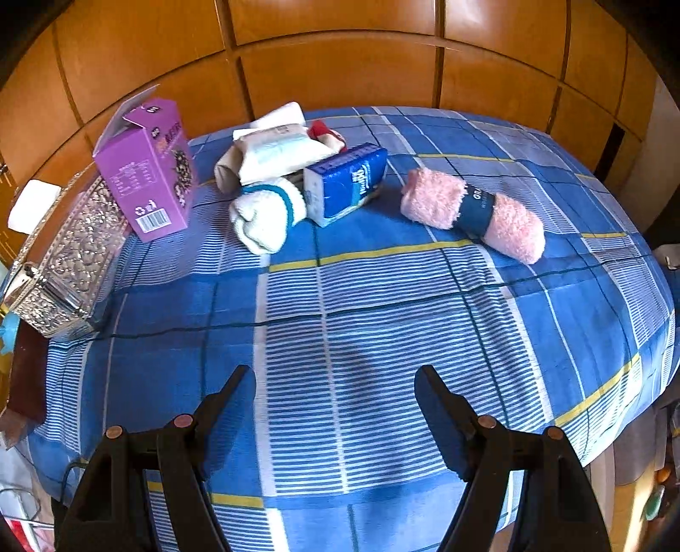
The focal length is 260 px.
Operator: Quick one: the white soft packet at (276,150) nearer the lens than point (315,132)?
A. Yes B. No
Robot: A
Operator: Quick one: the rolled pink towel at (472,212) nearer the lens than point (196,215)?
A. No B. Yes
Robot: B
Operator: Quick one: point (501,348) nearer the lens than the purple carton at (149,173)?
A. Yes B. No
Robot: A
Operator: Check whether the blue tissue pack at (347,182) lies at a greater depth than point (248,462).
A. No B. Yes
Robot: B
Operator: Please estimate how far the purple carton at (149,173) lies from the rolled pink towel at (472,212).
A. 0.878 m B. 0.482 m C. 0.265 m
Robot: C
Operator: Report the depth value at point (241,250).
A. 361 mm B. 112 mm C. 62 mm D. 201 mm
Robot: D
